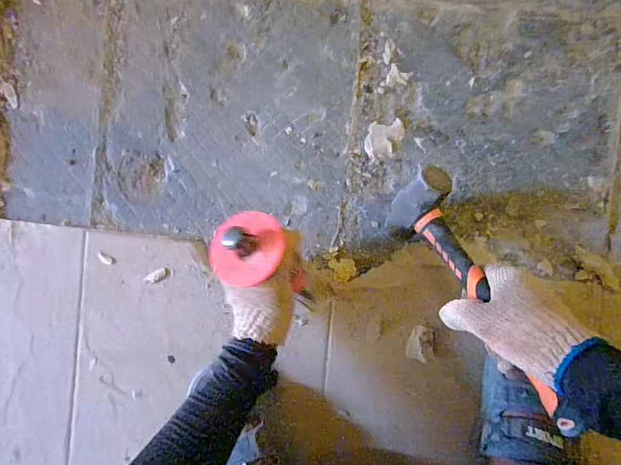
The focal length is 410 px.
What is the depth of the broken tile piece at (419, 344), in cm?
51.7
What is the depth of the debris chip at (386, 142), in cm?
52.5
